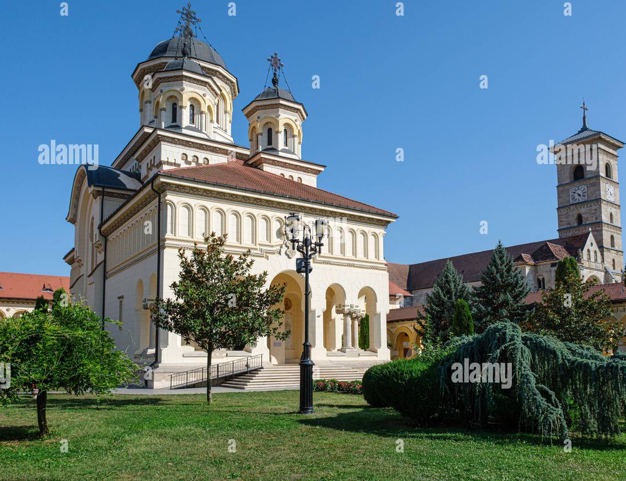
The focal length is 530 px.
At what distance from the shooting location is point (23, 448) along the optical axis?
30.2 ft

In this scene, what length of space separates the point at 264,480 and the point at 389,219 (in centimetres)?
2745

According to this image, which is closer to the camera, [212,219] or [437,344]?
[437,344]

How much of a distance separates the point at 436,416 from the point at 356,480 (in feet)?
17.3

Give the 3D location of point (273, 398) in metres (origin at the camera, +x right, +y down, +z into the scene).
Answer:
(-1.38, 5.47, 18.34)

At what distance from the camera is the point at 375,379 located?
39.2 ft

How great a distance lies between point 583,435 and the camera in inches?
367

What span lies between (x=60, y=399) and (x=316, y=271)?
598 inches

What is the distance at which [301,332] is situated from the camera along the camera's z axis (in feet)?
106

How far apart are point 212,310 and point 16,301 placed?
167 ft

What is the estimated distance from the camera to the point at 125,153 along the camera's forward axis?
130 feet

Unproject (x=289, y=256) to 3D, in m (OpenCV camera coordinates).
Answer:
(-1.28, 0.86, 28.97)

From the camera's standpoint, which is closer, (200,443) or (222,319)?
(200,443)

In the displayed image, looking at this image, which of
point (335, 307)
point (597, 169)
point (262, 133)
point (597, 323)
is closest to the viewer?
point (597, 323)

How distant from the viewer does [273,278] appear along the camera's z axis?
95.5ft

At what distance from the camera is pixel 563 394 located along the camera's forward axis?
946 centimetres

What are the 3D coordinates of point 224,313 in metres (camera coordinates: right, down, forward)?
(-2.83, 2.35, 17.01)

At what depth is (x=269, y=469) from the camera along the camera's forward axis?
24.3 ft

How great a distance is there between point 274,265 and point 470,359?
19.2m

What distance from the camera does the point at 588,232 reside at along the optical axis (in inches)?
2586

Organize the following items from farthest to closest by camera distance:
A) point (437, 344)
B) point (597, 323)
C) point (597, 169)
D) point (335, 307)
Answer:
point (597, 169), point (335, 307), point (597, 323), point (437, 344)

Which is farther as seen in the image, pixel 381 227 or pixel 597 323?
pixel 381 227

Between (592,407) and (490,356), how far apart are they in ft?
5.95
